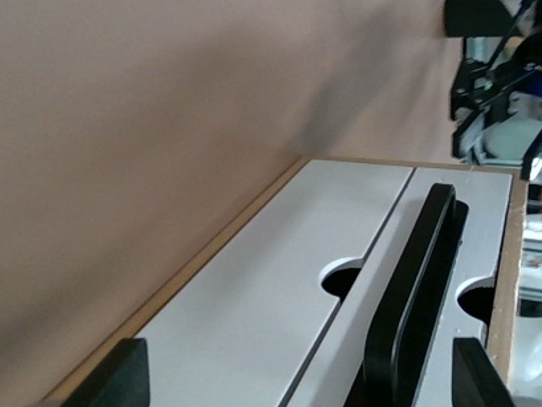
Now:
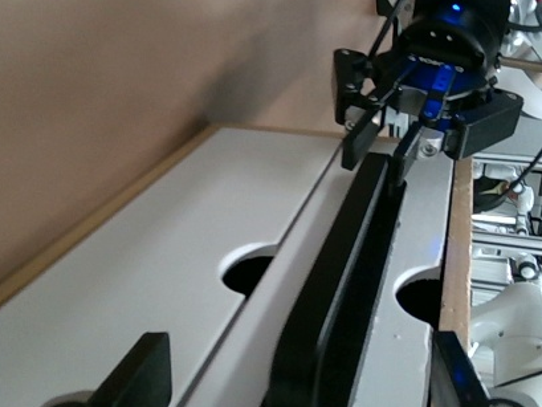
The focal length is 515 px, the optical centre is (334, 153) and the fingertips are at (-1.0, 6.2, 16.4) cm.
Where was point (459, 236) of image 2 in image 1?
[511, 252]
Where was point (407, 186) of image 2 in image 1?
[469, 209]
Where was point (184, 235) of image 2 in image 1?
[289, 251]
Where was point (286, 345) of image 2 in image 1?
[376, 329]
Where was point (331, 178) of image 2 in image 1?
[405, 202]
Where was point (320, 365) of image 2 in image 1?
[399, 344]
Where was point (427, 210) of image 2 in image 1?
[485, 229]
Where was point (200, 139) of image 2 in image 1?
[294, 170]
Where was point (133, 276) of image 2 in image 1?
[253, 284]
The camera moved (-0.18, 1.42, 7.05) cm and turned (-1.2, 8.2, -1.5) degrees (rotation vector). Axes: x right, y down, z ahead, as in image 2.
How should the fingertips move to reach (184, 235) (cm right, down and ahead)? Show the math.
Same point in image 1: (289, 251)
Lens distortion: small
Corrected for the turn = (289, 251) rotated by (1.2, -8.2, 1.5) degrees = (211, 240)
Parallax in x = 211 − 184 = 27 px
Pixels from centre = 211 − 334 = -123 px
Depth = (focal length × move right − pixels from centre × move ahead) / parallax = (515 × (-0.18) − (-123) × 7.05) / 27 = (-92.7 − (-867.15)) / 27 = 774.45 / 27 = 28.7 cm
Right of the camera = (x − centre x) × depth / focal length = (184 − 334) × 28.7 / 515 = -8.4 cm
Down from the camera = (y − centre y) × depth / focal length = (235 − 153) × 28.7 / 515 = 4.6 cm
From the fingertips = (right, down, depth) − fingertips = (-8.4, 4.6, 28.7) − (-1.0, 6.2, 16.4) = (-7.4, -1.6, 12.3) cm
If I closed now, would that point be between the fingertips? no
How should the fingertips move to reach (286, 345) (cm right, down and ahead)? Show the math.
Same point in image 1: (376, 329)
Lens distortion: small
Corrected for the turn = (376, 329) rotated by (1.2, -8.2, 1.5) degrees = (298, 317)
Parallax in y = 317 − 345 = -28 px
Pixels from centre = 317 − 153 = 164 px
Depth = (focal length × move down − pixels from centre × move ahead) / parallax = (515 × 1.42 − 164 × 7.05) / (-28) = (731.3 − 1156.2) / (-28) = -424.9 / (-28) = 15.2 cm
Right of the camera = (x − centre x) × depth / focal length = (286 − 334) × 15.2 / 515 = -1.4 cm
Down from the camera = (y − centre y) × depth / focal length = (345 − 153) × 15.2 / 515 = 5.7 cm
From the fingertips = (right, down, depth) − fingertips = (-1.4, 5.7, 15.2) − (-1.0, 6.2, 16.4) = (-0.4, -0.5, -1.2) cm
If I closed now, would that point be between the fingertips? yes
